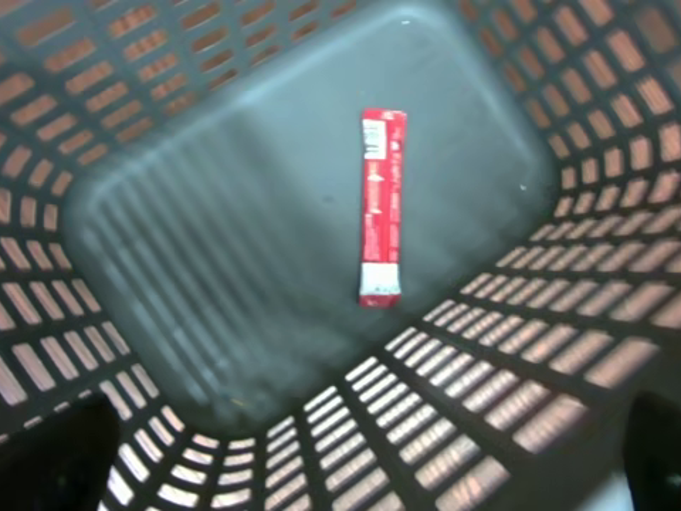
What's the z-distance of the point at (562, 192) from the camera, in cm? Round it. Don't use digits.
thirty-seven centimetres
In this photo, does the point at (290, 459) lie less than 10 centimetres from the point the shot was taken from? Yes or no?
no
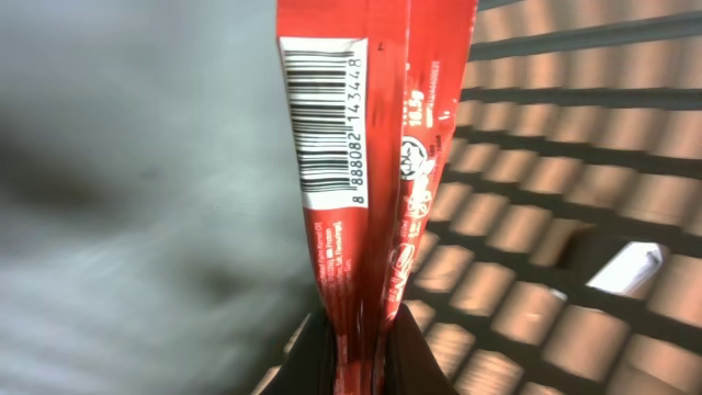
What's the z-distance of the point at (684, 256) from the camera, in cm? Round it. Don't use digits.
fourteen centimetres
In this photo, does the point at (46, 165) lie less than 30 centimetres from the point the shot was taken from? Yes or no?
yes
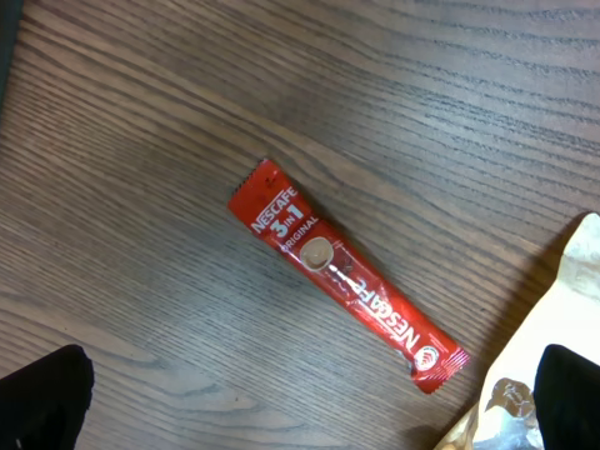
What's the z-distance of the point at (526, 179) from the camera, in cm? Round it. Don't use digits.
twenty centimetres
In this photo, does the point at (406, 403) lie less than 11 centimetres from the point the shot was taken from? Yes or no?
no
